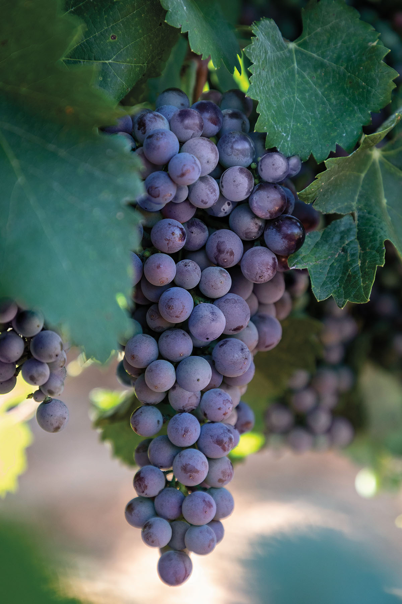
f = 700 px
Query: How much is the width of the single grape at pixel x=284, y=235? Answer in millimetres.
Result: 16
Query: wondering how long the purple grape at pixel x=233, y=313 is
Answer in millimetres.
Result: 15
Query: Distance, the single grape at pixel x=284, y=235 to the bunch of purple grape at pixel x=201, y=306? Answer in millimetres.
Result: 42
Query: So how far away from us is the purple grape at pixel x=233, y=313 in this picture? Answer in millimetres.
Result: 265
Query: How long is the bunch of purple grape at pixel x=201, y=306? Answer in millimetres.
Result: 184
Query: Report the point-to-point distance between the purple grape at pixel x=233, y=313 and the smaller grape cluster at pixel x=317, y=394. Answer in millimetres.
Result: 237
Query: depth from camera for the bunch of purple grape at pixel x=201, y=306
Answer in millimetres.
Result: 259
